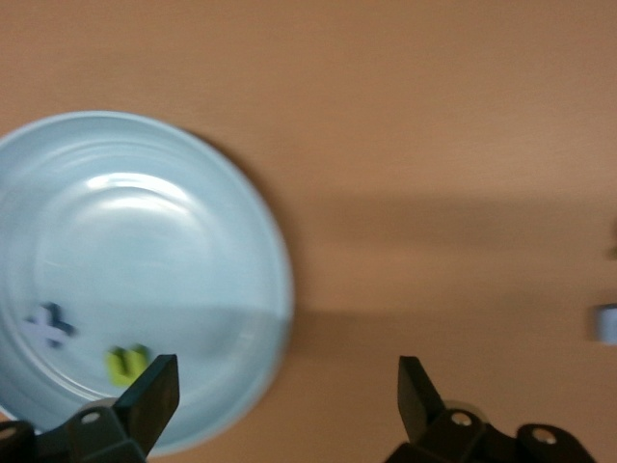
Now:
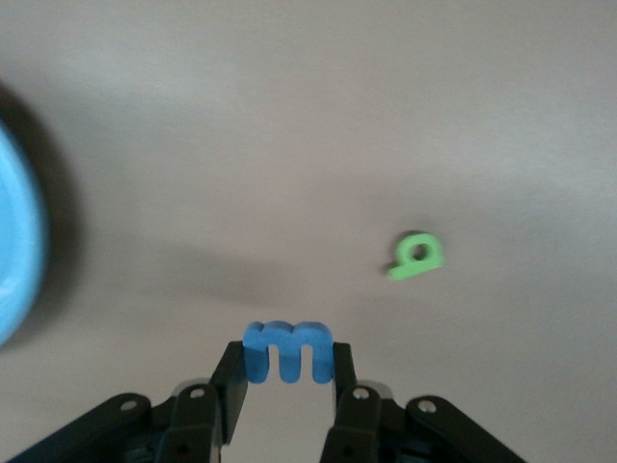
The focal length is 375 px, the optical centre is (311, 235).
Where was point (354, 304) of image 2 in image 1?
[587, 294]
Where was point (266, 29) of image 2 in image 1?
[475, 44]
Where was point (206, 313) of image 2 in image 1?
[439, 333]
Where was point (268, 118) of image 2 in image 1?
[484, 126]
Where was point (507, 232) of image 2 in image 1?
out of view
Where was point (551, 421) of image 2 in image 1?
out of view
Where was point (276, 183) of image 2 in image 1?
[498, 188]
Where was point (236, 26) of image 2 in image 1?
[446, 46]
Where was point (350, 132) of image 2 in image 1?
[565, 125]
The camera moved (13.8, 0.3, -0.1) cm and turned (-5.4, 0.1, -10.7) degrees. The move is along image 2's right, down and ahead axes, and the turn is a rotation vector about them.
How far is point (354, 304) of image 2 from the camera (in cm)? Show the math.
In image 1: (587, 294)
Lens distortion: small
Corrected for the turn = (587, 294) rotated by (5.4, -0.1, 10.7) degrees = (569, 307)
Disparity in x = 569 − 354 = 215 px
Pixels from centre = 569 − 311 = 258 px
Depth = (focal length × move right − pixels from centre × move ahead) / disparity = (375 × 13.8 − 258 × (-0.1)) / 215 = (5175 − (-25.8)) / 215 = 5200.8 / 215 = 24.2 cm
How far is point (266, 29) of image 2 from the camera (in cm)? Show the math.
In image 1: (475, 44)
Lens distortion: small
Corrected for the turn = (475, 44) rotated by (5.4, -0.1, 10.7) degrees = (520, 34)
Disparity in x = 520 − 266 = 254 px
Pixels from centre = 520 − 311 = 209 px
Depth = (focal length × move right − pixels from centre × move ahead) / disparity = (375 × 13.8 − 209 × (-0.1)) / 254 = (5175 − (-20.9)) / 254 = 5195.9 / 254 = 20.5 cm
